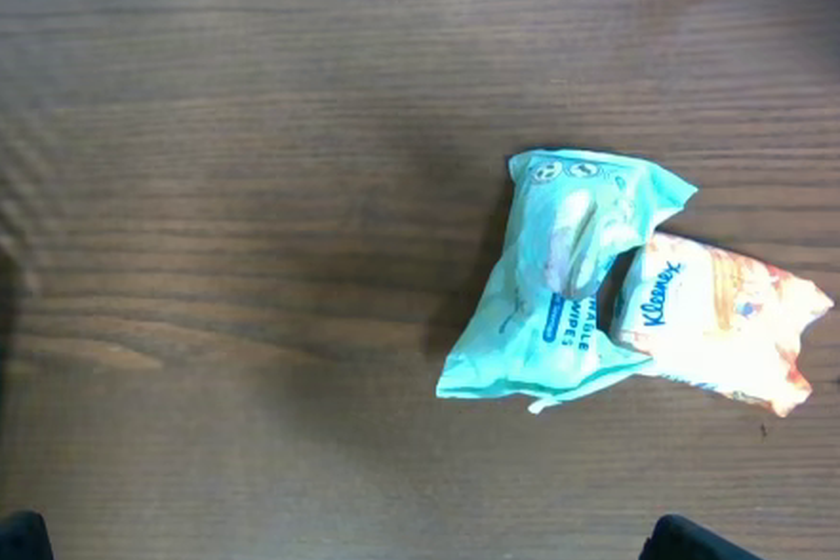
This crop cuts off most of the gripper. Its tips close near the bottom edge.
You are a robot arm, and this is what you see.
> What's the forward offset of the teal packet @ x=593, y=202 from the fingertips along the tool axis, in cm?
The approach depth from the fingertips to the teal packet @ x=593, y=202 is about 16.8 centimetres.
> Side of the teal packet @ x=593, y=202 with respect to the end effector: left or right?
To reach the teal packet @ x=593, y=202, the hand has to go right.
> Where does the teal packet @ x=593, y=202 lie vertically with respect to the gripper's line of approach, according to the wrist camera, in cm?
In the gripper's own frame, the teal packet @ x=593, y=202's up/down displacement from the approach line is 1.1 centimetres up.
